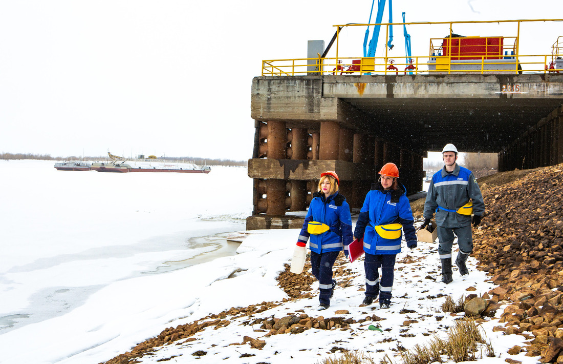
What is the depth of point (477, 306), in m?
3.84
